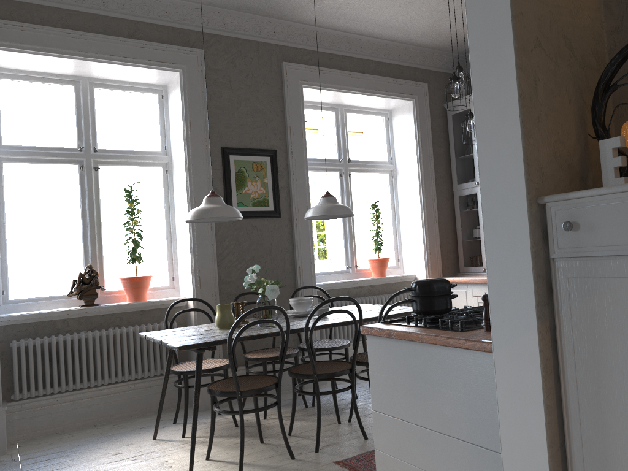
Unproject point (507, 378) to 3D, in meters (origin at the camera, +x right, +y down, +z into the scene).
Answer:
(0.51, 0.43, 1.63)

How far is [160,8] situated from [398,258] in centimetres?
343

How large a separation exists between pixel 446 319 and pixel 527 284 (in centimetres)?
82

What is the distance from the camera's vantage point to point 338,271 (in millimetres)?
5655

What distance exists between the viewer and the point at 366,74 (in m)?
5.49

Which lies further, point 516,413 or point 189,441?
point 189,441

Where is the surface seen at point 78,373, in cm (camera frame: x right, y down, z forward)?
(-192, 103, 403)

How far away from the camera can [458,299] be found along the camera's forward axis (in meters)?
5.37

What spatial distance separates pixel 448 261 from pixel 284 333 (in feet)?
9.99

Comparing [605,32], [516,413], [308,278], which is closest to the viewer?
[516,413]

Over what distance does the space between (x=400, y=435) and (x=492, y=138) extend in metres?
1.22

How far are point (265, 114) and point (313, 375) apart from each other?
2.55m

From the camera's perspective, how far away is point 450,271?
5.97m

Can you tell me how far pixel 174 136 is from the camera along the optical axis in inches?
184

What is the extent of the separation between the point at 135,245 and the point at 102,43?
1.58 m

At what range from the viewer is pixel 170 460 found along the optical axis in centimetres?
327

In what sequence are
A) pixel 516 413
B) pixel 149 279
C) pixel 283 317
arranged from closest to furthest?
pixel 516 413 → pixel 283 317 → pixel 149 279

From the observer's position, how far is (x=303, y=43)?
5.14 metres

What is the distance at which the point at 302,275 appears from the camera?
4937 mm

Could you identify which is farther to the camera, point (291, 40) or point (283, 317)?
point (291, 40)

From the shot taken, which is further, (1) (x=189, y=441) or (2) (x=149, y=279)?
(2) (x=149, y=279)

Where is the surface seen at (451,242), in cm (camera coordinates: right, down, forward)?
(126, 8, 601)

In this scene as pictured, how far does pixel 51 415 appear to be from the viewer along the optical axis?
3998 mm
